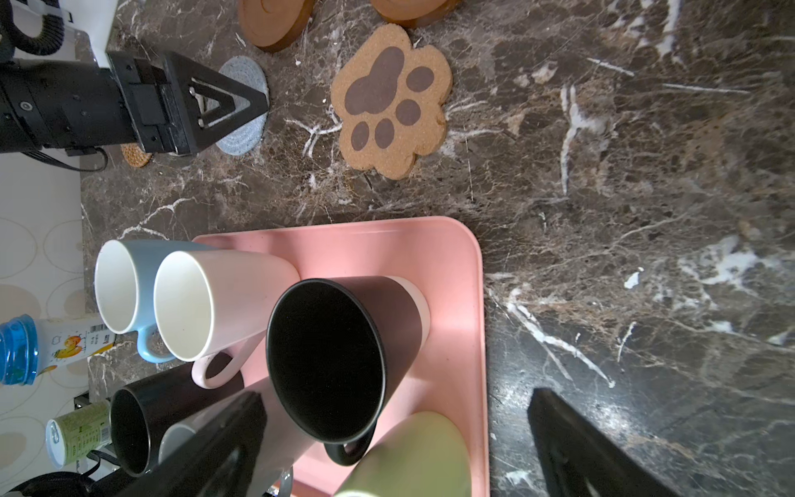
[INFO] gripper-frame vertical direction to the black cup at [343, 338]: down
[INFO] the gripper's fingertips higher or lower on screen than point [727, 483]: higher
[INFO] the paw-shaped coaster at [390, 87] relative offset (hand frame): left 0.2 cm; up 9.4 cm; forward 21.8 cm
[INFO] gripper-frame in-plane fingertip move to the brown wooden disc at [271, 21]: left 13.2 cm; up 15.6 cm
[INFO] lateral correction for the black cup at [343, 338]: left 4.2 cm
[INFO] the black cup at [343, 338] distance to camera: 23.4 cm
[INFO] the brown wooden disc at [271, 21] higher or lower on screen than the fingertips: higher
